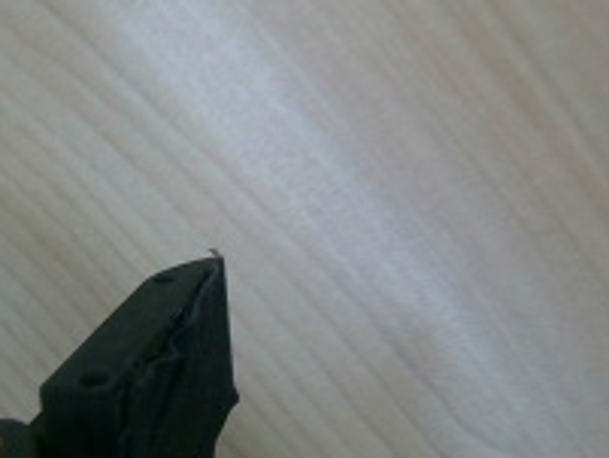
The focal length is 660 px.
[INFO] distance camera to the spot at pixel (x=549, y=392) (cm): 17.7
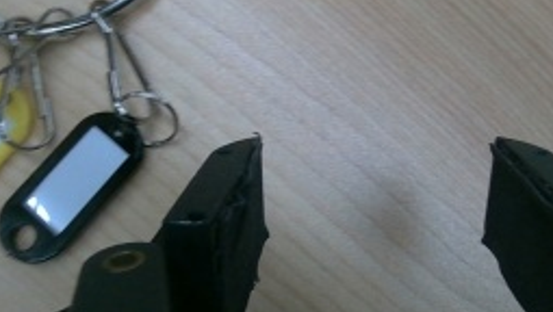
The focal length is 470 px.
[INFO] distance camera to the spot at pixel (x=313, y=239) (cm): 14.0
